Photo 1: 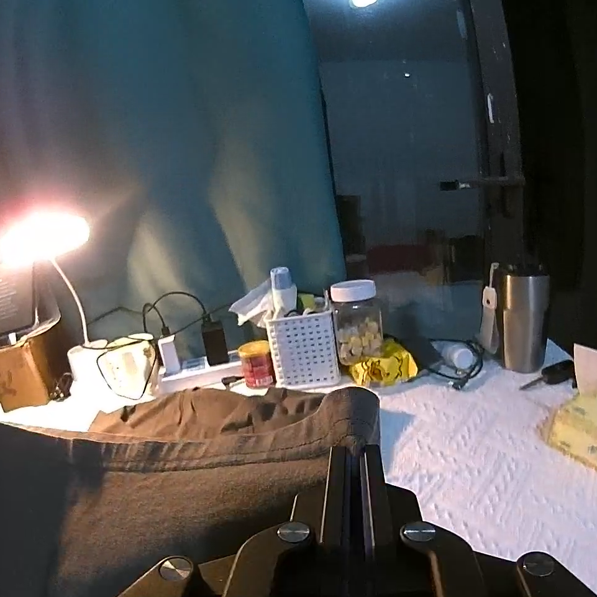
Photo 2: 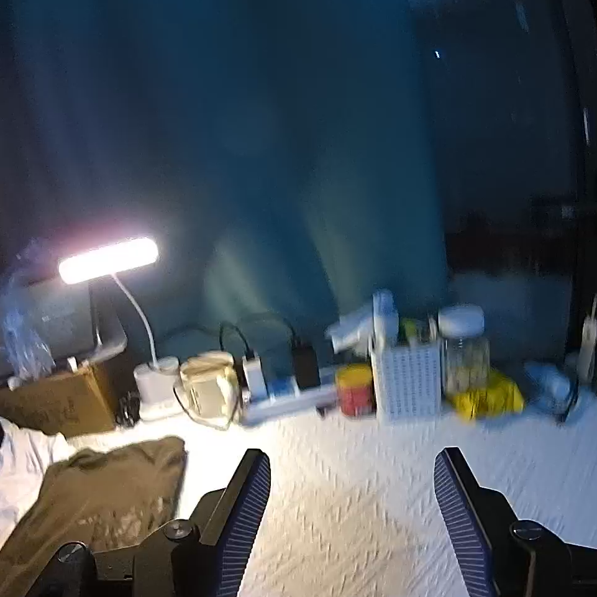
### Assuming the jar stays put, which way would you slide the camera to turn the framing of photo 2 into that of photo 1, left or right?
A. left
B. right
B

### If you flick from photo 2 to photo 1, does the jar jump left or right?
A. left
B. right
A

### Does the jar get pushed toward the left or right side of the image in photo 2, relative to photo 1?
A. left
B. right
B

